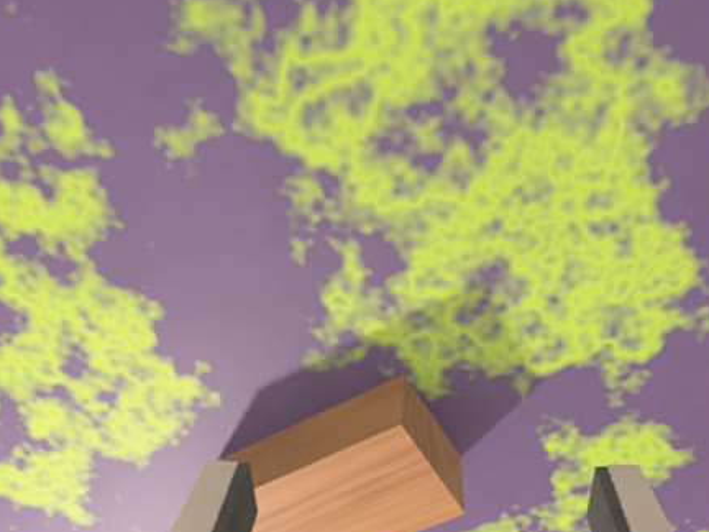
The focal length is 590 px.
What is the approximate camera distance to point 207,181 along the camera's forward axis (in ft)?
0.665

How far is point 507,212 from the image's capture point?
195 millimetres

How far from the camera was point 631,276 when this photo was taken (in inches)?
7.85

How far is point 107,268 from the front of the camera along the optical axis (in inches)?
8.71

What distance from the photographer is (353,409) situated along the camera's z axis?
22.7 centimetres

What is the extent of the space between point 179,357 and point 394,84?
0.433 feet

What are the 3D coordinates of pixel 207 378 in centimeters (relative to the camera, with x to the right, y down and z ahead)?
(-5.7, 4.4, 23.7)

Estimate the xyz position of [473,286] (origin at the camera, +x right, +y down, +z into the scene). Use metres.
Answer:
(0.043, 0.007, 0.208)

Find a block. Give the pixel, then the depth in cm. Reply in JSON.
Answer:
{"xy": [348, 483], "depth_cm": 21.4}

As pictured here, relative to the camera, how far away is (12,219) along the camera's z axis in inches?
8.54

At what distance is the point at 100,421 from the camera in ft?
0.827

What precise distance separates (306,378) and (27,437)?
12.3 centimetres

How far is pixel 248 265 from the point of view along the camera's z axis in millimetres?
214
